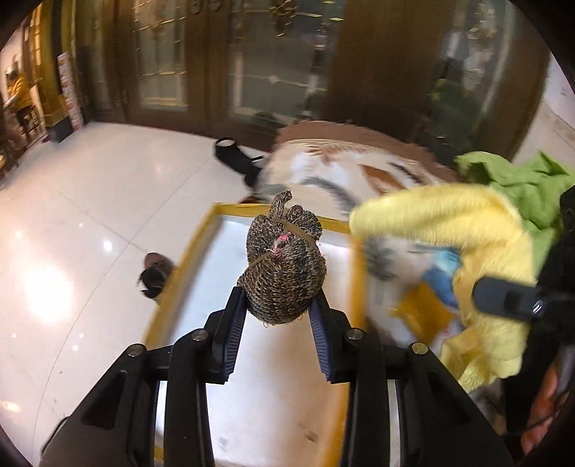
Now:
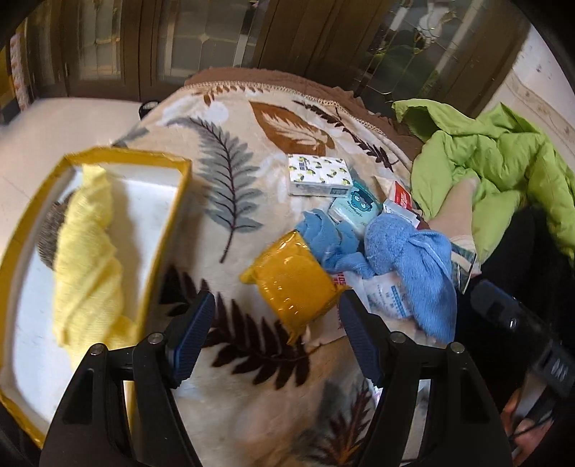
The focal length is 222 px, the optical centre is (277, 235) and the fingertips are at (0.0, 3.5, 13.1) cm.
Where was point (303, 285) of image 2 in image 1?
[429, 315]
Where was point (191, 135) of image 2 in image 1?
[328, 197]
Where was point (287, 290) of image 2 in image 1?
[419, 319]
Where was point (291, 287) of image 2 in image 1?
[422, 316]
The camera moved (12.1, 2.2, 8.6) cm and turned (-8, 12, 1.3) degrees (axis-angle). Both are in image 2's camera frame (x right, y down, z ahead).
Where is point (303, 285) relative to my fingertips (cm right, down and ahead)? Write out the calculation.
Same point in image 1: (429, 315)
Lens distortion: too large to triangulate
Depth ≈ 16.2 cm
Right of the camera = (x - centre x) * depth / focal length = (303 - 277) * 16.2 / 222 = 1.9 cm
Down from the camera = (y - centre y) * depth / focal length = (285 - 235) * 16.2 / 222 = 3.6 cm
From the fingertips = (right, down, depth) - fingertips = (1.9, 3.6, 16.2) - (0.0, 3.5, 13.1) = (1.9, 0.1, 3.1) cm
Is that point where the fingertips would close? no
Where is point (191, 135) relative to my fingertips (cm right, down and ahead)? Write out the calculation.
Same point in image 1: (328, 197)
Lens distortion: too large to triangulate
Depth ≈ 25.6 cm
Right of the camera ≈ -11.4 cm
Down from the camera ≈ -13.3 cm
From the fingertips = (right, down, depth) - fingertips = (-11.4, -13.3, 25.6) - (0.0, 3.5, 13.1) = (-11.4, -16.8, 12.5) cm
Is that point where the fingertips would close? no
